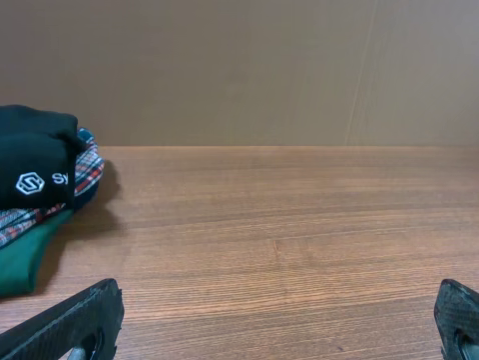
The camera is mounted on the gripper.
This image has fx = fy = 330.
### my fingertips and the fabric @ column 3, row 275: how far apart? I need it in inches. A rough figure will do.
12 in

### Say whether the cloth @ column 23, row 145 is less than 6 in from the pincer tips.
no

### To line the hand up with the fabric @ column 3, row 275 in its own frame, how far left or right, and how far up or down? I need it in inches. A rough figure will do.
left 10 in, down 5 in

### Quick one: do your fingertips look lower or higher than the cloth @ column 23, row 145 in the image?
lower

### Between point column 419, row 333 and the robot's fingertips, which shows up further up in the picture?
the robot's fingertips

